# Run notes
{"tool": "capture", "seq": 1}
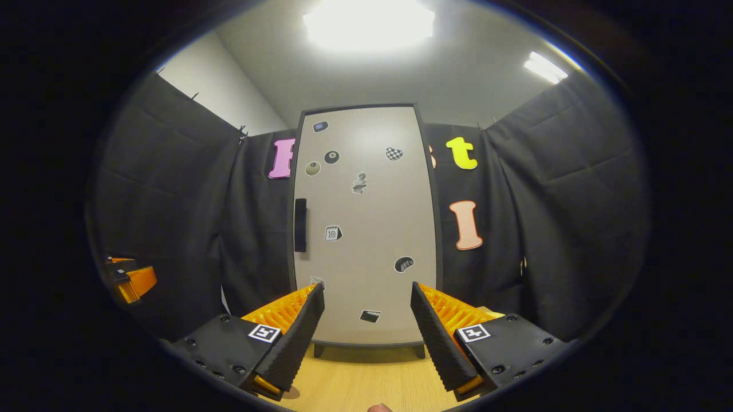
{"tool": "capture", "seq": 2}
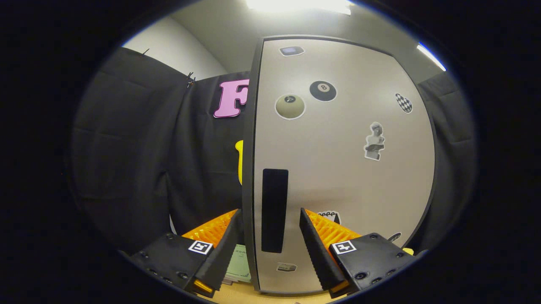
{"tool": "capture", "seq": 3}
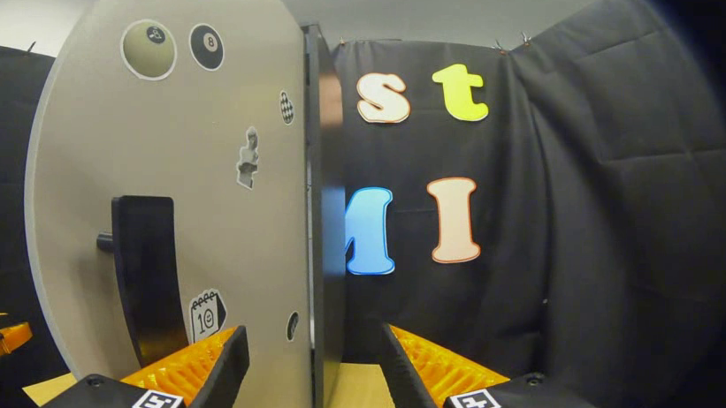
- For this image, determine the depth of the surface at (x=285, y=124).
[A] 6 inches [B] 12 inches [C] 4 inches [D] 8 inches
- B
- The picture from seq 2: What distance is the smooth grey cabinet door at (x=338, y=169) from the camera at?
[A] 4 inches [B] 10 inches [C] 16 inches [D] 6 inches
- D
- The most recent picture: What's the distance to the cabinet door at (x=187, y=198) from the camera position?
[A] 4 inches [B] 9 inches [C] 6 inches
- C
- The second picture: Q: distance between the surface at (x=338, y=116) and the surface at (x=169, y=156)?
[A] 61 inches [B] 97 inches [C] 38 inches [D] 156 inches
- C
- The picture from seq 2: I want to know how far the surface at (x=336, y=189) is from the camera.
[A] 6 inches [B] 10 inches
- A
